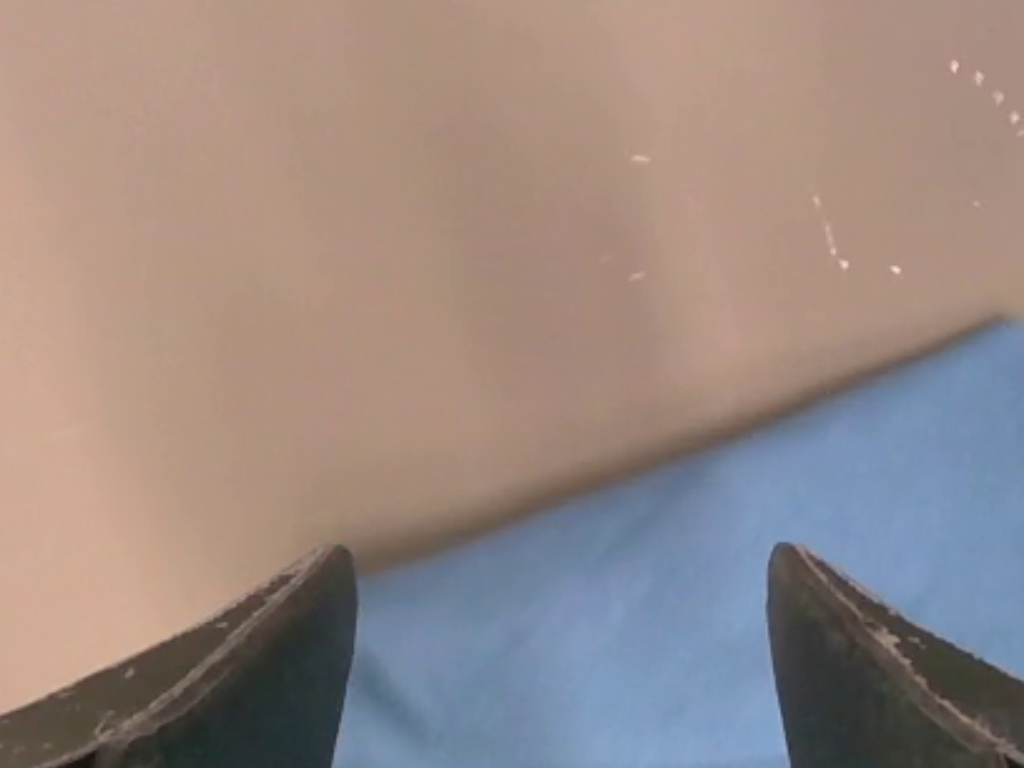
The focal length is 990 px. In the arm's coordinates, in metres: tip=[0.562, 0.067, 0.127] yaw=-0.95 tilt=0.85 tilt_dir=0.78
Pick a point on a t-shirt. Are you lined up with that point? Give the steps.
T-shirt: at (611, 648)
Spot straight below the gripper: (632, 496)
Offset right in the picture ≈ -0.005 m
Offset up in the picture ≈ -0.040 m
Picture right, in the arm's axes = (cos(yaw), sin(yaw)) = (cos(-0.95), sin(-0.95)) = (0.582, -0.813)
Picture up, in the arm's axes = (-sin(yaw), cos(yaw)) = (0.813, 0.582)
Move = offset right · picture right + offset up · picture up = -0.005 · (0.582, -0.813) + (-0.040) · (0.813, 0.582) = (-0.035, -0.019) m
New position = tip + move = (0.562, 0.067) + (-0.035, -0.019) = (0.527, 0.048) m
Length of the move = √((-0.035)² + (-0.019)²) = 0.040 m
Lined up (within 0.02 m)? 0.040 ≥ 0.02, so no
